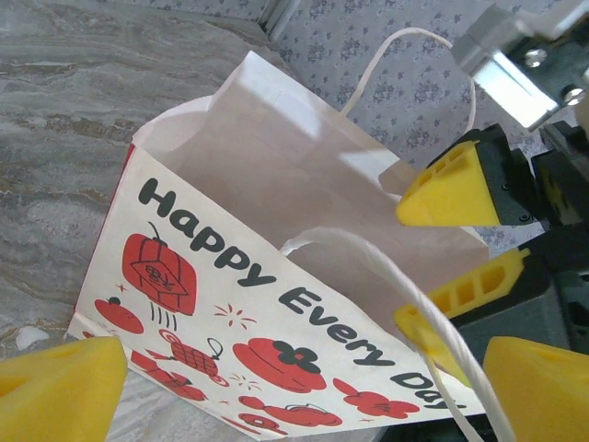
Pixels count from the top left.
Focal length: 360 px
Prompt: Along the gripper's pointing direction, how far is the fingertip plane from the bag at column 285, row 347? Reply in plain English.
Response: 0.080 m in the pointing direction.

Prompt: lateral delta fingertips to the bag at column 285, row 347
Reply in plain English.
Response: Something like 0.010 m left.

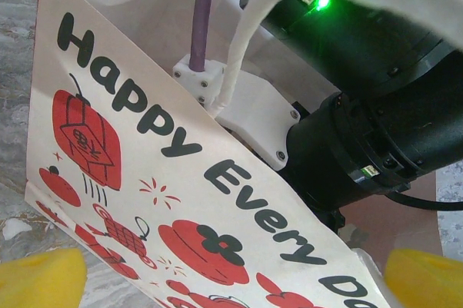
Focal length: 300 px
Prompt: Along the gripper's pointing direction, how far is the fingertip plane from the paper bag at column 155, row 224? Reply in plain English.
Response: 0.072 m in the pointing direction.

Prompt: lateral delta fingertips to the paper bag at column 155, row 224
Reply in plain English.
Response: Something like 0.046 m left.

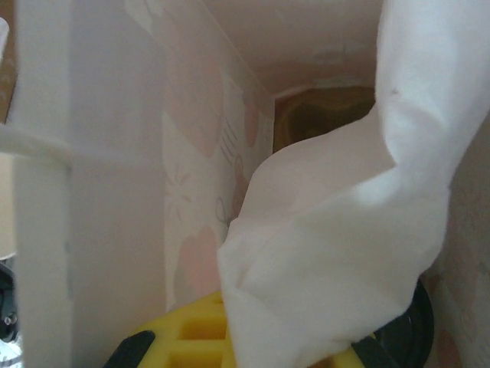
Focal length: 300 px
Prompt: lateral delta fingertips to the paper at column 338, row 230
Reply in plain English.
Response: Something like 0.017 m right.

